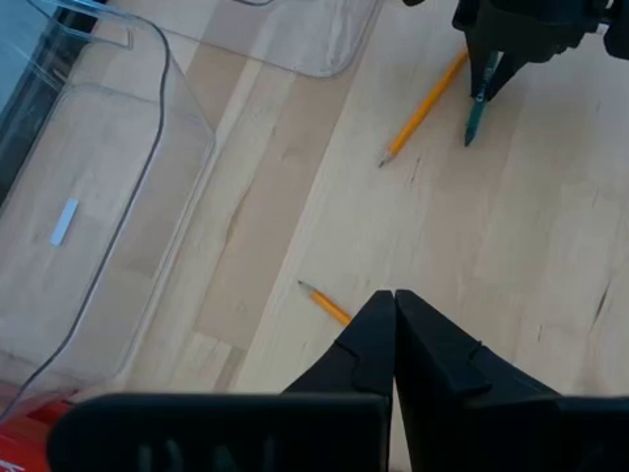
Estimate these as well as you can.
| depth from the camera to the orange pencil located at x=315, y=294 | 32.3cm. |
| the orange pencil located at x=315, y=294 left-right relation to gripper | Left. |
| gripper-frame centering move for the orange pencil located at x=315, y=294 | 4.1cm to the left and 9.3cm down. |
